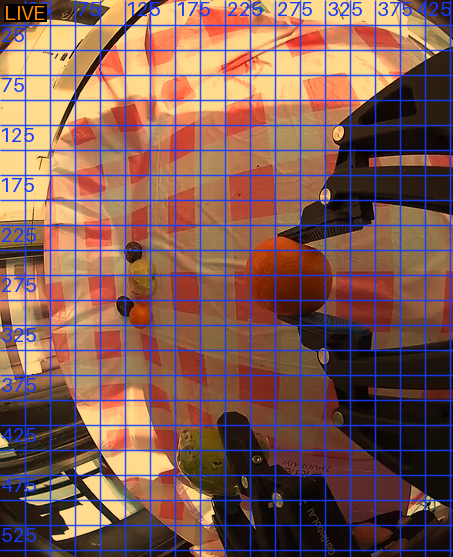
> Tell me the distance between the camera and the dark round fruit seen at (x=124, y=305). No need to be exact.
36 cm
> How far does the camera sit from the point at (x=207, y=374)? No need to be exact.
28 cm
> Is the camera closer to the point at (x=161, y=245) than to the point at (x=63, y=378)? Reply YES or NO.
YES
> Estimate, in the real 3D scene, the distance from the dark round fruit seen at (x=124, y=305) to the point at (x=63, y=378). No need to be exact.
42 cm
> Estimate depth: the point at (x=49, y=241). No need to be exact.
28 cm
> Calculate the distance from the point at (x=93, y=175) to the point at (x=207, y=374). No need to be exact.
41 cm
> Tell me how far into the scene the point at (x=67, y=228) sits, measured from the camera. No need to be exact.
30 cm
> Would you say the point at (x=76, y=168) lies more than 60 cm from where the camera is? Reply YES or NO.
NO
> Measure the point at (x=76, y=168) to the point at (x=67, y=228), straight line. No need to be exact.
12 cm
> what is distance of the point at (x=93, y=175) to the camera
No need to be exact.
32 cm
